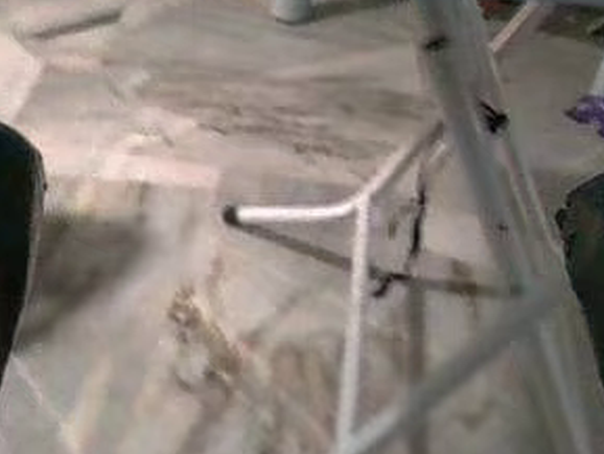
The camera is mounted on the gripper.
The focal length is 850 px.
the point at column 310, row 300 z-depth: 1.15 meters
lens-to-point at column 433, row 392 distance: 0.71 meters
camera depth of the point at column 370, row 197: 1.09 meters
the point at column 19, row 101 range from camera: 1.45 meters
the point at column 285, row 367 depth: 1.06 meters
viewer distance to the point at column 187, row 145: 1.39 meters
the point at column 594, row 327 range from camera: 0.10 meters
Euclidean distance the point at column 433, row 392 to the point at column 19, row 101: 1.02 meters
